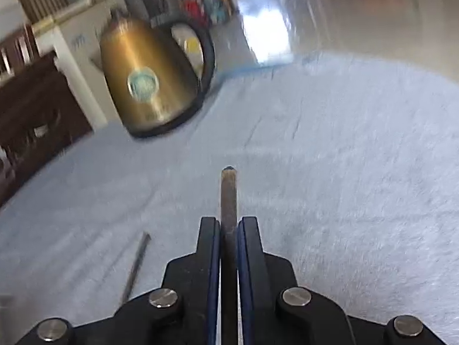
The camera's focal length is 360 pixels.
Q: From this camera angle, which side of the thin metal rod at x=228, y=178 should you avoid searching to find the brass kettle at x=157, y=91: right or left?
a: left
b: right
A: b
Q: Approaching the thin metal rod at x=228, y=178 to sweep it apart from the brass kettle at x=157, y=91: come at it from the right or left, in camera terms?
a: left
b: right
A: a
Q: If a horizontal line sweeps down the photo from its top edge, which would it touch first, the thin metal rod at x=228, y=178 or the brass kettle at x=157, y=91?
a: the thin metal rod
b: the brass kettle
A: b
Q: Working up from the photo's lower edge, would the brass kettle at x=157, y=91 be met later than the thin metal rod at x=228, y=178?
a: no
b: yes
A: b
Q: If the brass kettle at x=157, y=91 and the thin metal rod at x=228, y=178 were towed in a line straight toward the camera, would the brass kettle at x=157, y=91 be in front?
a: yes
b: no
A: b
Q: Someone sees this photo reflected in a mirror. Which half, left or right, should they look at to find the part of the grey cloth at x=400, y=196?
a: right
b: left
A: b
